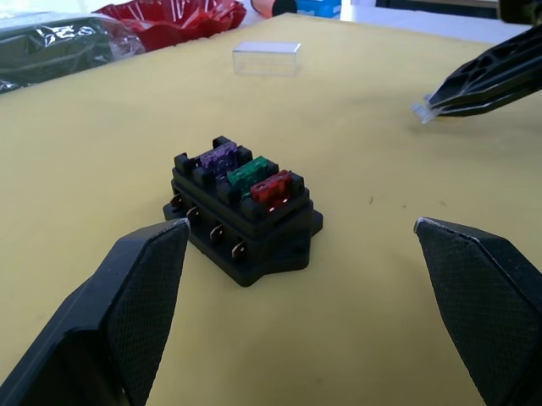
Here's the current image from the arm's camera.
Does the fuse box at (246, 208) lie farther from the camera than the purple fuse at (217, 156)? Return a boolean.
false
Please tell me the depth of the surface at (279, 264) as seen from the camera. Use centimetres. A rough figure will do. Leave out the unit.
15
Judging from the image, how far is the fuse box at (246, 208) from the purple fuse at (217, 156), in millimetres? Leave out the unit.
36
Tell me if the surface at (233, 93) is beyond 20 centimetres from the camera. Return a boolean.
true
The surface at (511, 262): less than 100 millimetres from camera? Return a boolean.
true
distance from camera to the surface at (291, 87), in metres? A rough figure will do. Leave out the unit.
0.33
